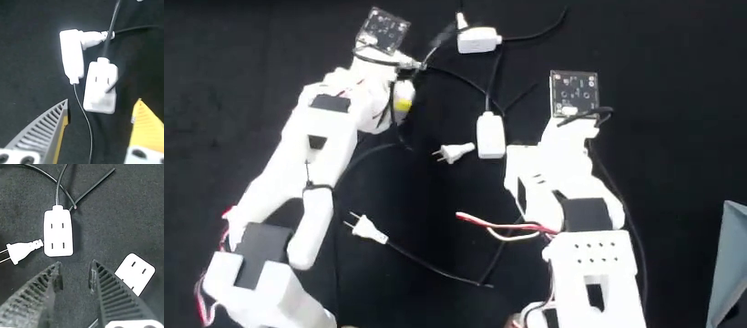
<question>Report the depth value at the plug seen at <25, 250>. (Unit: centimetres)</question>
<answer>20.9 centimeters.</answer>
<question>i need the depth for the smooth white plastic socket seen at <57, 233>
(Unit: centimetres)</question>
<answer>19.9 centimeters.</answer>
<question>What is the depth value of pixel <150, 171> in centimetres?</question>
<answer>22.7 centimeters.</answer>
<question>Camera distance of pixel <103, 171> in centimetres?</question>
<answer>23.2 centimeters.</answer>
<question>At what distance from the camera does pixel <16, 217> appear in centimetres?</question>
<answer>22.7 centimeters.</answer>
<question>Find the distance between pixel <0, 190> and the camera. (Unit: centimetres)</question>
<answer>23.7 centimeters.</answer>
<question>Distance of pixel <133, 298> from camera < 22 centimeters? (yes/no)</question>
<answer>Yes.</answer>
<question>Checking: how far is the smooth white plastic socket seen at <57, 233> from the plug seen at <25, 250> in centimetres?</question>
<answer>4.3 centimeters.</answer>
